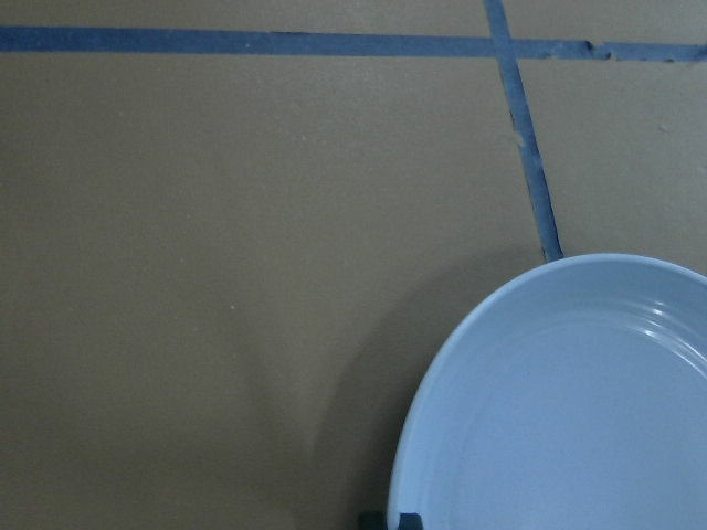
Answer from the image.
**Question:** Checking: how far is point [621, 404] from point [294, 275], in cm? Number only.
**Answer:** 14.2

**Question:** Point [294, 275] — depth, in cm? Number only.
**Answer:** 18.4

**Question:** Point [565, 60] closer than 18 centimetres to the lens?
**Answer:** no

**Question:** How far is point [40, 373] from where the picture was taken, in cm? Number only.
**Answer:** 15.6

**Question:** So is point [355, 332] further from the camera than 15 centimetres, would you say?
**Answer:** yes

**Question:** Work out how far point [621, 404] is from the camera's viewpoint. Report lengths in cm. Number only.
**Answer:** 20.8

